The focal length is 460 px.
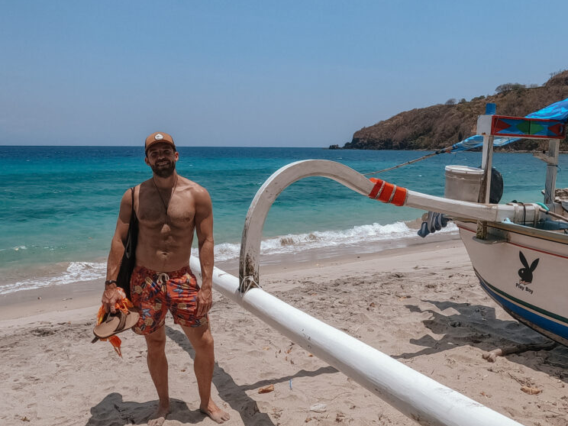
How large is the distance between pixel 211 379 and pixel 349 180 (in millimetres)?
1734

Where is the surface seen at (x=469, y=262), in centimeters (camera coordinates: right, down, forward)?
(315, 83, 788)

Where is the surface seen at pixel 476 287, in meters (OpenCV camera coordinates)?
(2.56, 0.98, 6.15)

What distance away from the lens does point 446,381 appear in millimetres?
3528

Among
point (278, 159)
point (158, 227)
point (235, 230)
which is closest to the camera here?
point (158, 227)

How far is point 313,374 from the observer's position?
3.72 meters

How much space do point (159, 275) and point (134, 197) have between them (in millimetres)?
496

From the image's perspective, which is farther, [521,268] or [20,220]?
[20,220]

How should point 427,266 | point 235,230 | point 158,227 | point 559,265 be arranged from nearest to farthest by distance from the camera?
point 158,227 → point 559,265 → point 427,266 → point 235,230

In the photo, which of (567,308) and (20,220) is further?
(20,220)

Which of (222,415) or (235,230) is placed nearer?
(222,415)

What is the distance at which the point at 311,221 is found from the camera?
13.9 meters

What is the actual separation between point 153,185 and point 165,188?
80 mm

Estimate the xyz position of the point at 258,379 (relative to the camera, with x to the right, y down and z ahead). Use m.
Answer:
(-0.20, 1.29, 3.67)

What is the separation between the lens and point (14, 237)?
11.8m

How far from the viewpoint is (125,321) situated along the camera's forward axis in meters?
2.69

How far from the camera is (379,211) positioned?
52.1 ft

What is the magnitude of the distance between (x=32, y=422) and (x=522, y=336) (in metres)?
4.17

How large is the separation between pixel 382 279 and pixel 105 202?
15590 mm

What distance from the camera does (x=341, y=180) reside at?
337 centimetres

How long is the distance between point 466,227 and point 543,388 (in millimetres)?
1488

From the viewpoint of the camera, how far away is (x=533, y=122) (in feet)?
12.8

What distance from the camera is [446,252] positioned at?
9.38 m
